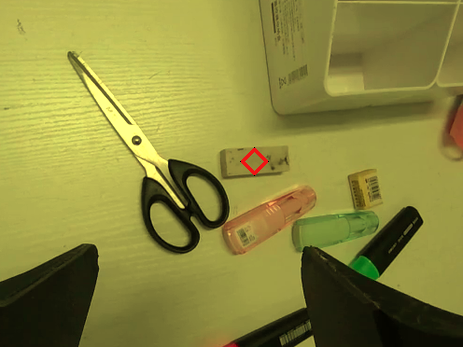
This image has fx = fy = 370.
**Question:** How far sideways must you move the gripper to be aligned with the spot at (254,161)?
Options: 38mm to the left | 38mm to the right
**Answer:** 38mm to the right

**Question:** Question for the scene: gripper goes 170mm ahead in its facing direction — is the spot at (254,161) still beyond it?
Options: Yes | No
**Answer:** No

